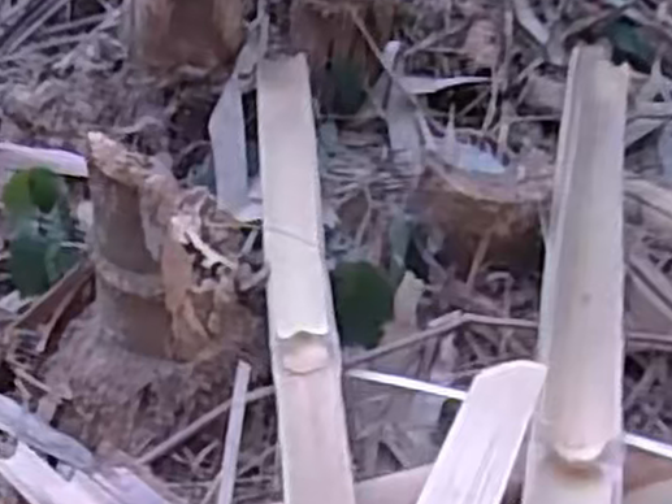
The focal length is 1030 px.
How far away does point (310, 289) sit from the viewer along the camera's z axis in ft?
2.805

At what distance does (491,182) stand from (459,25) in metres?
0.311

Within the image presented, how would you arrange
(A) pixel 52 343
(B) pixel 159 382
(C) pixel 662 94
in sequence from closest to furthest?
1. (B) pixel 159 382
2. (A) pixel 52 343
3. (C) pixel 662 94

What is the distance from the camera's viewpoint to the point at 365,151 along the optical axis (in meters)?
1.087

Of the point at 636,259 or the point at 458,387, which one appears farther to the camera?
the point at 636,259

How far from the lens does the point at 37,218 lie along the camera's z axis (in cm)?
98.6

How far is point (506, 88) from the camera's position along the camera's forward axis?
1102 millimetres

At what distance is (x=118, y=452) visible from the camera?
0.808 m

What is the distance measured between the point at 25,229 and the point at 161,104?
0.191 meters

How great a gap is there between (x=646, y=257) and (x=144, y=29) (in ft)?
1.719

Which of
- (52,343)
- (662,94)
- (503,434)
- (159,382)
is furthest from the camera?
(662,94)

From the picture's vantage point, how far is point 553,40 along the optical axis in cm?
117.3

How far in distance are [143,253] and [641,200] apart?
0.515 meters

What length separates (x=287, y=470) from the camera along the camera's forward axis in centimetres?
74.6

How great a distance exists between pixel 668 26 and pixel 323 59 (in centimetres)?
38.1

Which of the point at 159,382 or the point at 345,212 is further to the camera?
the point at 345,212

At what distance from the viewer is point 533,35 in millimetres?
1171

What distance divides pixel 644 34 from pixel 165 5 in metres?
0.523

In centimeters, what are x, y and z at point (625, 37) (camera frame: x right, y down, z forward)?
(30.9, -23.3, 117.3)

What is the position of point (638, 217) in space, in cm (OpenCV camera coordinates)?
(28.1, -3.3, 102.4)

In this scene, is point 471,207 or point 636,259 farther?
point 636,259

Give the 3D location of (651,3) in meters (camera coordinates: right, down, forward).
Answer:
(0.341, -0.273, 1.192)

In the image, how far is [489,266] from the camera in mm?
909
